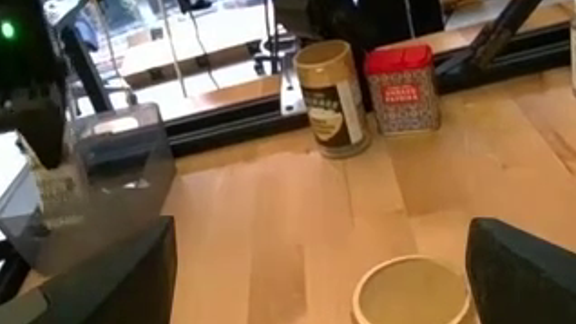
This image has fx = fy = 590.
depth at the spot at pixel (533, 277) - 0.09 meters.
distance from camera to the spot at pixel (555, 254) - 0.09 meters.
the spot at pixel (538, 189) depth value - 0.51 meters.
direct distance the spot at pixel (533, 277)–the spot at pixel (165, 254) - 0.06 meters.
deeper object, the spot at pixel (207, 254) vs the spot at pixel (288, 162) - The spot at pixel (288, 162).
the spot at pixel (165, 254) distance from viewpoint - 0.10 meters.
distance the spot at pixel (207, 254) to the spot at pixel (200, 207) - 0.08 meters.
